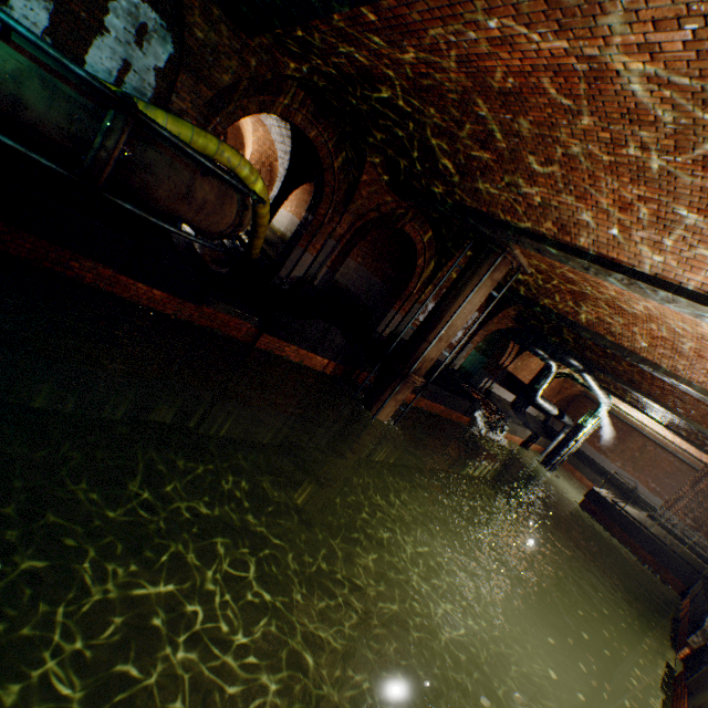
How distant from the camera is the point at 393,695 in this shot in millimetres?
8133

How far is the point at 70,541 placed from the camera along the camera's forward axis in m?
6.70

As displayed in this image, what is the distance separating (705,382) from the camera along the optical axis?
7.82 metres

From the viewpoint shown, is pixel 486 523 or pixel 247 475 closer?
pixel 247 475

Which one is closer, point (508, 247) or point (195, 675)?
point (195, 675)

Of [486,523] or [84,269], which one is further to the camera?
[486,523]

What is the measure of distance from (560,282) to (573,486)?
83.0ft

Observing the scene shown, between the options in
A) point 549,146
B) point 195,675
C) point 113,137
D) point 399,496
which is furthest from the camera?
point 399,496

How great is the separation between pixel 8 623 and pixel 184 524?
3223 mm

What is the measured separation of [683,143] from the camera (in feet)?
10.9

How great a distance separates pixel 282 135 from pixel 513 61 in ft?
39.4

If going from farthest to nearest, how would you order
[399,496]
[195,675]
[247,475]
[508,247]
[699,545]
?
[699,545], [399,496], [247,475], [508,247], [195,675]

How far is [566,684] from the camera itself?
37.9 ft

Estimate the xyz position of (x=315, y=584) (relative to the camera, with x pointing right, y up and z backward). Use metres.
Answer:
(-1.03, -6.23, -9.55)

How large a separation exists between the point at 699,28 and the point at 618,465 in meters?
33.7

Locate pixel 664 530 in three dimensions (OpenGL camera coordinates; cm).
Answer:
(1597, -908, -1822)

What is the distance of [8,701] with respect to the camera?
4715mm

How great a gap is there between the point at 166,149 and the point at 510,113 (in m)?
4.57

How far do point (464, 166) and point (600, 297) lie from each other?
456cm

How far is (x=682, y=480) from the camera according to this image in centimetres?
2553

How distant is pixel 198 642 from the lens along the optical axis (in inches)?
267

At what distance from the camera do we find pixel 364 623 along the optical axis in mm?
9484

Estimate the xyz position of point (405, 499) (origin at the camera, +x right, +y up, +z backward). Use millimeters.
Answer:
(2308, -6527, -15883)
